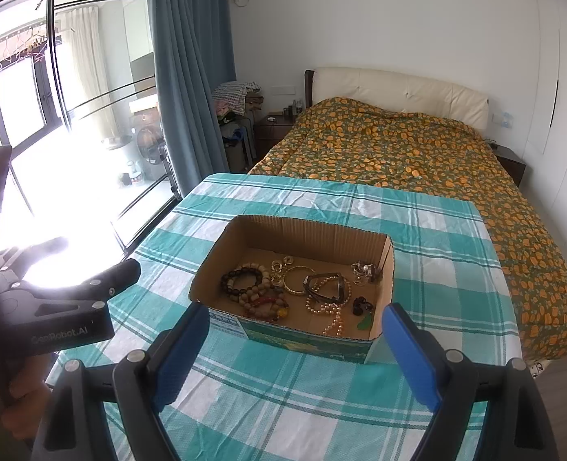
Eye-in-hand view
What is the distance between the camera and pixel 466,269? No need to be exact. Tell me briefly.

About 42 centimeters.

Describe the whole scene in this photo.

An open cardboard box holding bracelets, beads and other small items sits on a cloth-covered surface, with black and blue gripper fingers reaching in from the bottom of the view. Behind it is a bed with a pale headboard against a white wall. On the left are a blue-grey curtain and a bright glazed opening.

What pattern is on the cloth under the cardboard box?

It has a teal and white checked pattern.

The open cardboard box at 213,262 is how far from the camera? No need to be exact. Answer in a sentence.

It's roughly 42 centimeters from the lens.

